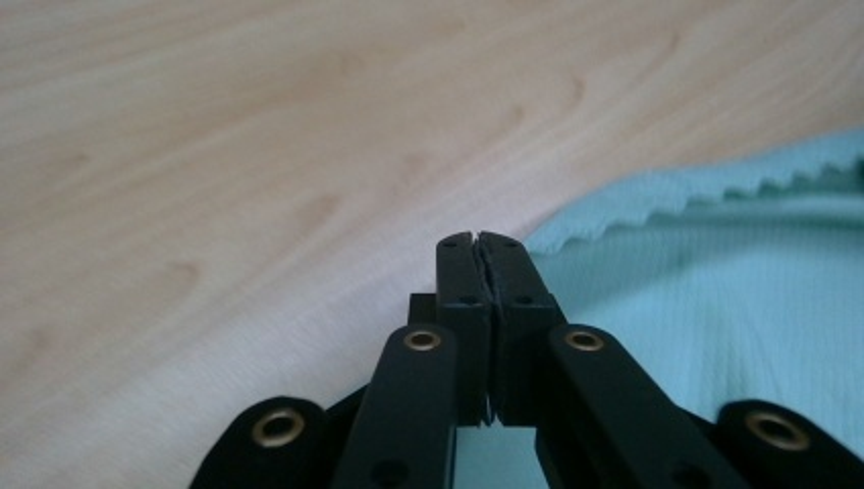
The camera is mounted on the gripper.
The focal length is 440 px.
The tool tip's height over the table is 1 inch.
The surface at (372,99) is 0 inches above the table.
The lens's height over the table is 5 inches.
